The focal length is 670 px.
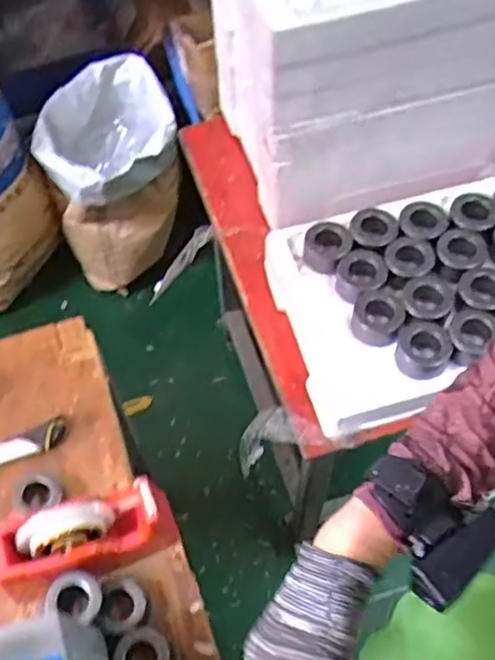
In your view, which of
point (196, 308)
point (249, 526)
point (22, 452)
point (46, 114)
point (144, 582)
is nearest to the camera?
point (144, 582)

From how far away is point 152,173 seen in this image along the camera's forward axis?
1.531 metres

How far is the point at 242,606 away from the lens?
4.263 feet

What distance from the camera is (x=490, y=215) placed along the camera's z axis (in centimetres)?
90.3

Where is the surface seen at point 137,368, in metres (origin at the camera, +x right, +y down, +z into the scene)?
(-0.268, 0.098, 1.627)

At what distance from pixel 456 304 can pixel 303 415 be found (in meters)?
0.227

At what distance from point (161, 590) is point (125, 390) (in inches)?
34.59

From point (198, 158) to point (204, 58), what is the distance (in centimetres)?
45.8

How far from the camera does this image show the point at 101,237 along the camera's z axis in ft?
5.346

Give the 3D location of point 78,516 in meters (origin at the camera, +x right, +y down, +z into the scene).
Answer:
(-0.185, 0.204, 0.711)

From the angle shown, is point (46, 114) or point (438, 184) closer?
point (438, 184)

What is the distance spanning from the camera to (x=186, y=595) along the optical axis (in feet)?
2.482

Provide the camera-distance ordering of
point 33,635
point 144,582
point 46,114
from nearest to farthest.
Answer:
point 33,635 < point 144,582 < point 46,114

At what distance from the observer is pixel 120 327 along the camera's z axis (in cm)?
168.7

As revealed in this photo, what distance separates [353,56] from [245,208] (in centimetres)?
29.1

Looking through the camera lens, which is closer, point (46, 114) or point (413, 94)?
point (413, 94)

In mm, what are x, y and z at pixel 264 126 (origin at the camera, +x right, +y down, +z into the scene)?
(21, -243, 840)

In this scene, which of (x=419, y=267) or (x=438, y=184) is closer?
(x=419, y=267)

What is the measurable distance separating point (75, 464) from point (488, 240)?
59.5 cm

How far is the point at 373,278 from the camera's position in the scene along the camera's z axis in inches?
33.43

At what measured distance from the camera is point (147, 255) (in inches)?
68.94

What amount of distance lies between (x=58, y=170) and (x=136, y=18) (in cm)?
46.8

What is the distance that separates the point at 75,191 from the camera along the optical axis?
1531mm
